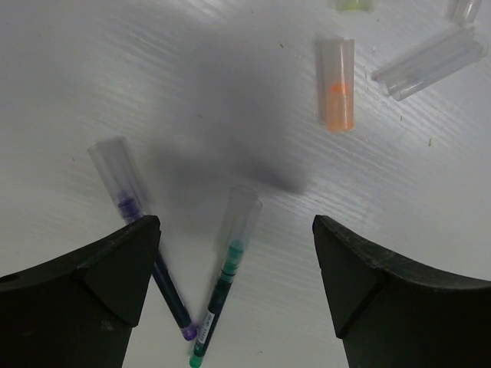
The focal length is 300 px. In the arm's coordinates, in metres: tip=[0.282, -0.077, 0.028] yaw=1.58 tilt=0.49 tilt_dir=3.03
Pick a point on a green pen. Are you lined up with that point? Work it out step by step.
Green pen: pixel (219, 295)
Spot straight below the gripper: (235, 206)
Error right in the image ≈ -0.012 m
Error up in the image ≈ -0.060 m
Image right, in the arm's axes = (cos(yaw), sin(yaw)) = (cos(1.58), sin(1.58)) = (-0.009, 1.000)
Image up, in the arm's axes = (-sin(yaw), cos(yaw)) = (-1.000, -0.009)
Move = error right × image right + error up × image up = -0.012 × (-0.009, 1.000) + (-0.060) × (-1.000, -0.009) = (0.060, -0.011) m
Target = tip + move = (0.282, -0.077) + (0.060, -0.011) = (0.342, -0.088) m
Distance to move = √(0.060² + (-0.011)²) = 0.061 m
Lined up (within 0.02 m)? 0.061 ≥ 0.02, so no
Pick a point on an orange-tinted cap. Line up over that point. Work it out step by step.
Orange-tinted cap: pixel (337, 85)
Spot straight below the gripper: (235, 206)
Error right in the image ≈ 0.050 m
Error up in the image ≈ 0.063 m
Image right, in the arm's axes = (cos(yaw), sin(yaw)) = (cos(1.58), sin(1.58)) = (-0.009, 1.000)
Image up, in the arm's axes = (-sin(yaw), cos(yaw)) = (-1.000, -0.009)
Move = error right × image right + error up × image up = 0.050 × (-0.009, 1.000) + 0.063 × (-1.000, -0.009) = (-0.063, 0.049) m
Target = tip + move = (0.282, -0.077) + (-0.063, 0.049) = (0.219, -0.028) m
Distance to move = √((-0.063)² + 0.049²) = 0.080 m
Lined up before the move (within 0.02 m)? 0.080 ≥ 0.02, so no
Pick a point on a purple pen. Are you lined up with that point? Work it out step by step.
Purple pen: pixel (175, 302)
Spot straight below the gripper: (235, 206)
Error right in the image ≈ -0.039 m
Error up in the image ≈ -0.065 m
Image right, in the arm's axes = (cos(yaw), sin(yaw)) = (cos(1.58), sin(1.58)) = (-0.009, 1.000)
Image up, in the arm's axes = (-sin(yaw), cos(yaw)) = (-1.000, -0.009)
Move = error right × image right + error up × image up = -0.039 × (-0.009, 1.000) + (-0.065) × (-1.000, -0.009) = (0.065, -0.038) m
Target = tip + move = (0.282, -0.077) + (0.065, -0.038) = (0.347, -0.115) m
Distance to move = √(0.065² + (-0.038)²) = 0.075 m
Lined up (within 0.02 m)? 0.075 ≥ 0.02, so no
